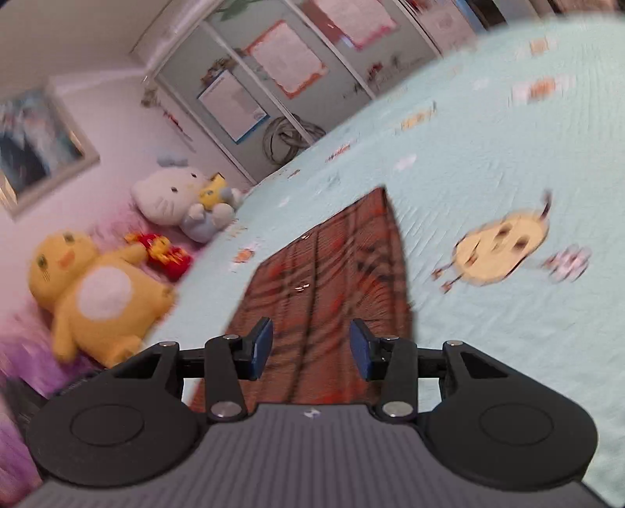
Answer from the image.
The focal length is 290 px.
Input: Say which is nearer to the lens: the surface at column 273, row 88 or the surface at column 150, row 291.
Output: the surface at column 150, row 291
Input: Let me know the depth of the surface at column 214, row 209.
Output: 4.7 ft
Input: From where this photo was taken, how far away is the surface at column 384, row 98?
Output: 3.6 ft
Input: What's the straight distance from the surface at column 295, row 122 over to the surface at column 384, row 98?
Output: 4.5 ft
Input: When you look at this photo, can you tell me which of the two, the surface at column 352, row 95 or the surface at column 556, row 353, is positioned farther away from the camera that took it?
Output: the surface at column 352, row 95
